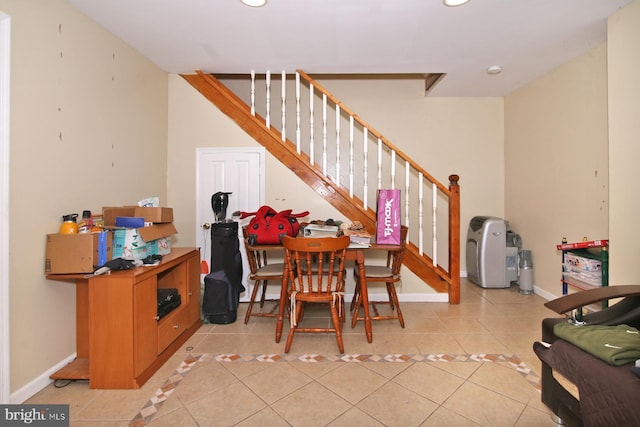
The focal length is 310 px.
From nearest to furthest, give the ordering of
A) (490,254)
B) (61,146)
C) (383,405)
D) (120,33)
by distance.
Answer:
1. (383,405)
2. (61,146)
3. (120,33)
4. (490,254)

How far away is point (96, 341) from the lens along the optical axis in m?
1.96

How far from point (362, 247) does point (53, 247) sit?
7.18 ft

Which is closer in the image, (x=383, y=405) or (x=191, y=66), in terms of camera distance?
(x=383, y=405)

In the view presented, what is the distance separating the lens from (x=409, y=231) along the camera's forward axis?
15.0 ft

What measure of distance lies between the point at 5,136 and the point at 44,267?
83 cm

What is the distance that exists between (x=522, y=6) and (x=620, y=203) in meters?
1.64

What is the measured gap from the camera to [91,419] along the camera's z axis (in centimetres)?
170

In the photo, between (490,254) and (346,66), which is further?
(490,254)

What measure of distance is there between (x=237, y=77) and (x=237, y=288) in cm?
304

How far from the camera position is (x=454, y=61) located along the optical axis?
3.34 metres

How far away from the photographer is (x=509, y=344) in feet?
8.36

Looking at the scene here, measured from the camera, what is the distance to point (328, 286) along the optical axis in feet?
7.95

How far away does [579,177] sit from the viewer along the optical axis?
3.24 metres

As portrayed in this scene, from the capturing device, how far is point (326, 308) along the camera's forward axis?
11.2 ft

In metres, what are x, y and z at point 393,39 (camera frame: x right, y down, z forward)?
(0.67, -1.58, 2.86)

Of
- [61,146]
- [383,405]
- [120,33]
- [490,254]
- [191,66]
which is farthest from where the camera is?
[490,254]

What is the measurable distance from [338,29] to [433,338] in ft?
9.03

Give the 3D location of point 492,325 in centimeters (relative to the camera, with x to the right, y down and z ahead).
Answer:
(161, 104, 294)

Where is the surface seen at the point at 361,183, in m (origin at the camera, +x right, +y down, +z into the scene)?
(0.61, -0.44, 4.60)

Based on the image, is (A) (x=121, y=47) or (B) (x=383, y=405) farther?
(A) (x=121, y=47)

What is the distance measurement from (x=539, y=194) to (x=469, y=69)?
1736mm

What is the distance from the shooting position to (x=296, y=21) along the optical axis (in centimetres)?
256
